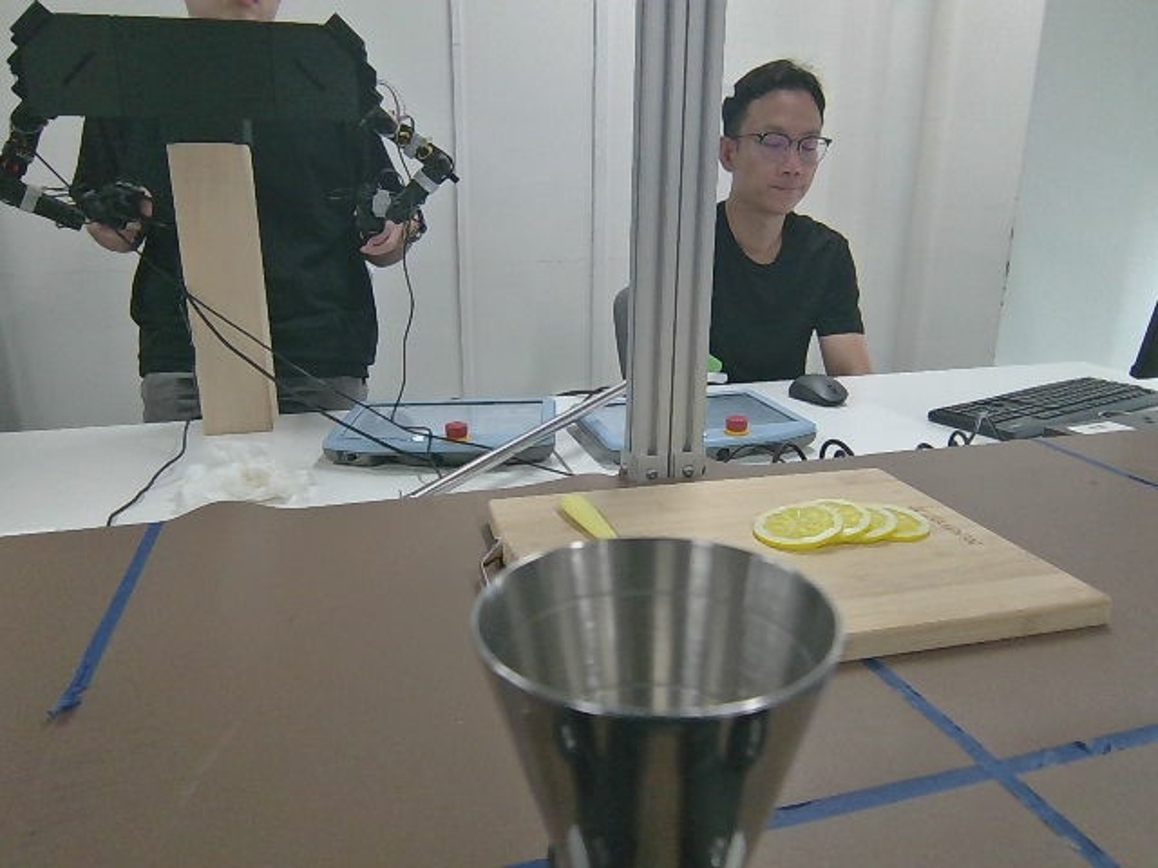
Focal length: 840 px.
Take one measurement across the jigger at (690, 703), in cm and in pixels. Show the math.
True size ≈ 3.8 cm
Endpoints: (500, 703), (815, 703)
Apparent size = 815 - 500 = 315 px
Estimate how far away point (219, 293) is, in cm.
115.4
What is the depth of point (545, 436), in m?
1.053
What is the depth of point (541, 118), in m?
2.464
